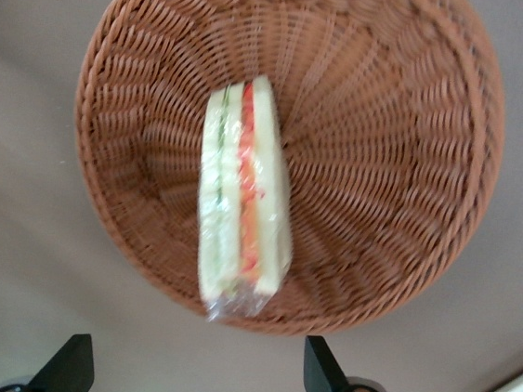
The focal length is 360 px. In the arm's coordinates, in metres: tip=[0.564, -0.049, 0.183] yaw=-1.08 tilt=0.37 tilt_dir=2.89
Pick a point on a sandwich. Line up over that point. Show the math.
Sandwich: pixel (244, 197)
Going straight down, the gripper lands at: (231, 273)
Gap right in the picture ≈ 0.001 m
Gap up in the picture ≈ 0.037 m
Picture right, in the arm's axes = (cos(yaw), sin(yaw)) = (cos(-1.08), sin(-1.08)) = (0.471, -0.882)
Picture up, in the arm's axes = (-sin(yaw), cos(yaw)) = (0.882, 0.471)
Move = gap right × picture right + gap up × picture up = 0.001 × (0.471, -0.882) + 0.037 × (0.882, 0.471) = (0.033, 0.017) m
Target = tip + move = (0.564, -0.049) + (0.033, 0.017) = (0.597, -0.032) m
Length of the move = √(0.033² + 0.017²) = 0.037 m
Lined up to begin with (within 0.02 m)? 0.037 ≥ 0.02, so no
